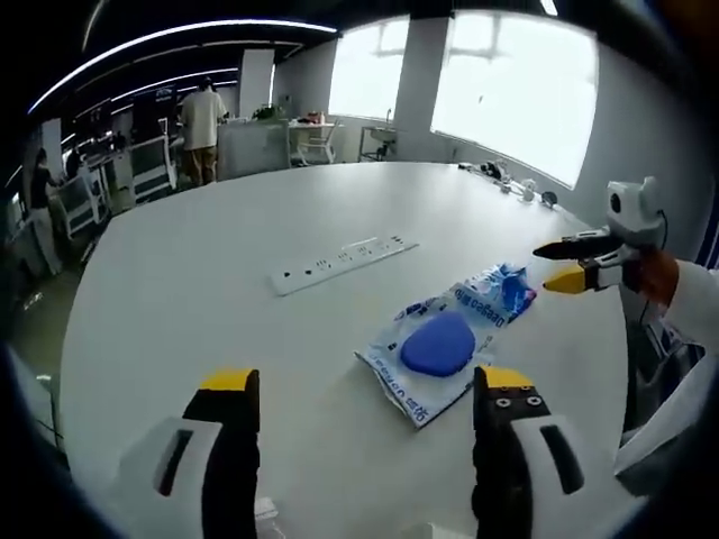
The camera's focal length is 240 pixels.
white power strip pixel:
(343, 263)
